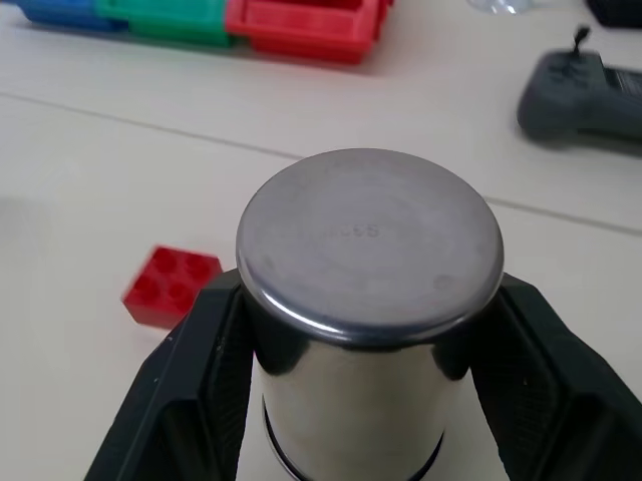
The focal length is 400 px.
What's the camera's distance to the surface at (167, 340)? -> The depth is 0.067m.
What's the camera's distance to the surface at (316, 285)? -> The depth is 0.064m.
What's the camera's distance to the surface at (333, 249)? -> The depth is 0.070m.
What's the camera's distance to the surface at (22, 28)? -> The depth is 0.375m.
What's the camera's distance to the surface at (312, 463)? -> The depth is 0.091m.
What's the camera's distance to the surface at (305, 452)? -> The depth is 0.090m.
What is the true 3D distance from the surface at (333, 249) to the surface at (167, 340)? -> Somewhere around 0.032m.
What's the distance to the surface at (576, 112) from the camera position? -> 0.218m or so.
